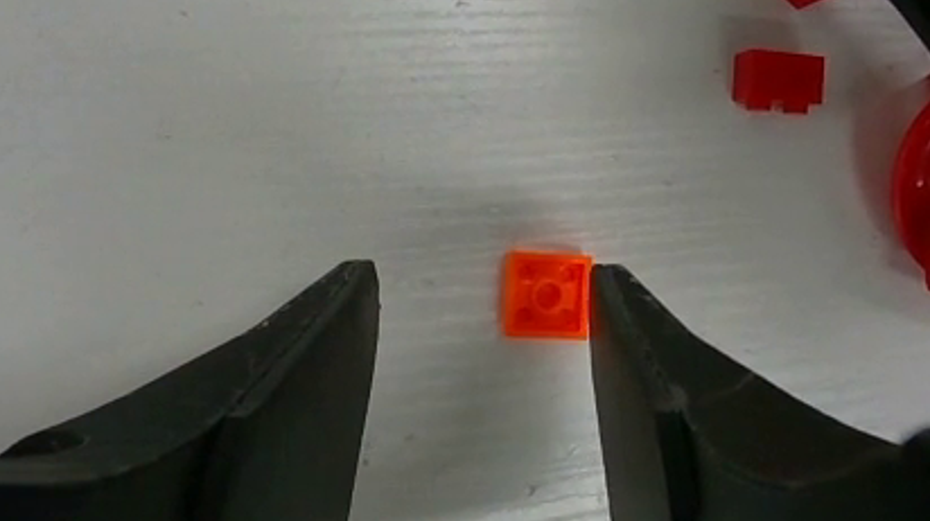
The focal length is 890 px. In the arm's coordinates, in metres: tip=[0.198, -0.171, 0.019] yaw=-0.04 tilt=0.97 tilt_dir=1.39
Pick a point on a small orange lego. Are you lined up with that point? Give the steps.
Small orange lego: pixel (547, 285)
Where the gripper would land if lowered vertically: (480, 278)
Gap right in the image ≈ 0.012 m
Gap up in the image ≈ -0.002 m
Image right, in the arm's axes = (cos(yaw), sin(yaw)) = (cos(-0.04), sin(-0.04)) = (0.999, -0.040)
Image up, in the arm's axes = (-sin(yaw), cos(yaw)) = (0.040, 0.999)
Move = gap right × image right + gap up × image up = 0.012 × (0.999, -0.040) + (-0.002) × (0.040, 0.999) = (0.012, -0.002) m
New position = tip + move = (0.198, -0.171) + (0.012, -0.002) = (0.210, -0.173) m
Distance to move = √(0.012² + (-0.002)²) = 0.012 m
Lined up (within 0.02 m)? 0.012 < 0.02, so yes
